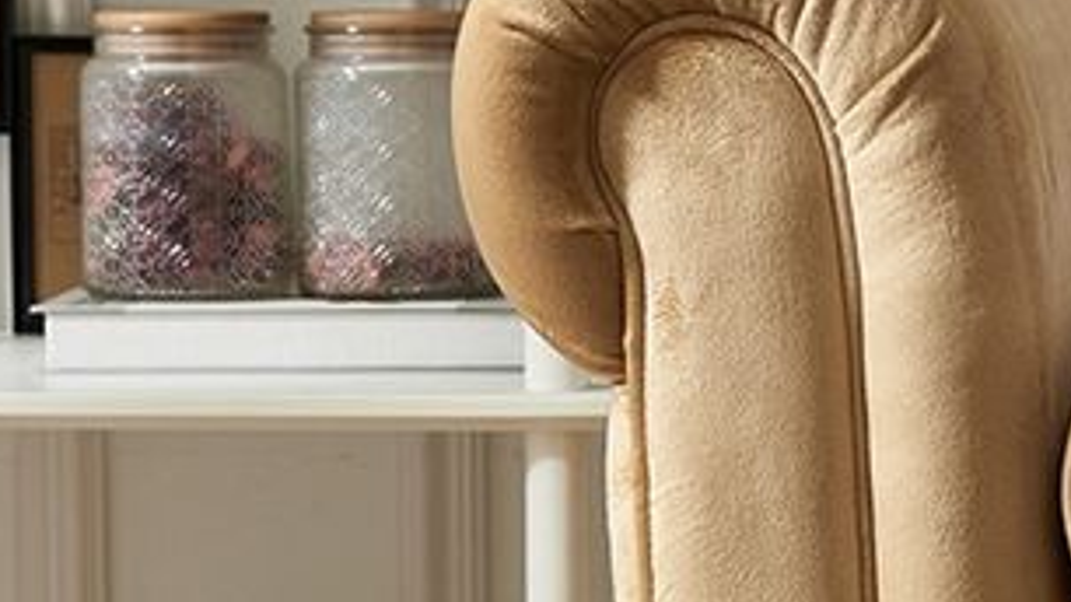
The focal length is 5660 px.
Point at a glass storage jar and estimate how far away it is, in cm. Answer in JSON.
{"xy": [183, 155], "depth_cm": 254.7}
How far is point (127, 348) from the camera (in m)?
2.526
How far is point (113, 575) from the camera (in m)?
2.794
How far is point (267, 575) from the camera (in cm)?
279.4
